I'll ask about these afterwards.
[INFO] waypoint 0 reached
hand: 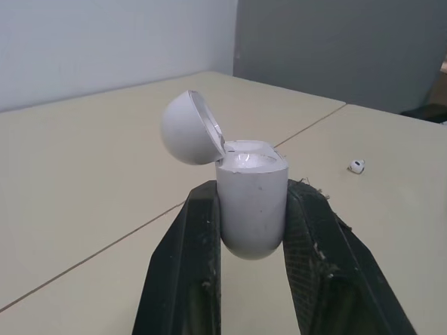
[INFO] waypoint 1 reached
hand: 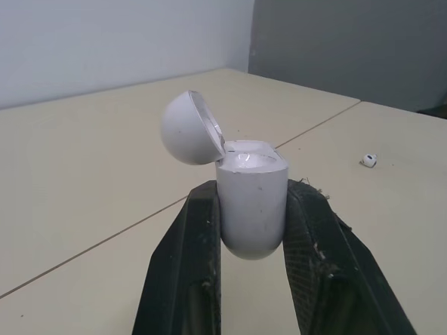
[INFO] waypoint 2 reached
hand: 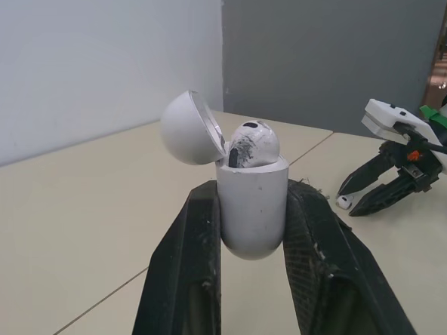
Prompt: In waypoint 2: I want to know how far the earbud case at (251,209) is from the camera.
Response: Around 8 cm.

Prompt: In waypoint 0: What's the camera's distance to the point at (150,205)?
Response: Around 27 cm.

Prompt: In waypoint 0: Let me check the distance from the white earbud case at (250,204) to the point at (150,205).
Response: Around 21 cm.

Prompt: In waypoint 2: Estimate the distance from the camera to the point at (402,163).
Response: Around 30 cm.

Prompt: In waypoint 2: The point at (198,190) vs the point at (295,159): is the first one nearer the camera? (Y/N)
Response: Y.

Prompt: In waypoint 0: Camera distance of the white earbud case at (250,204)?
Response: Around 8 cm.

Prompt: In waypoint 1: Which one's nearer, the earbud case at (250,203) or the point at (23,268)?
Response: The earbud case at (250,203).

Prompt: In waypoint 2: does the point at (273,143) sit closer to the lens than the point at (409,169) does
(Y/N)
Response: Y.

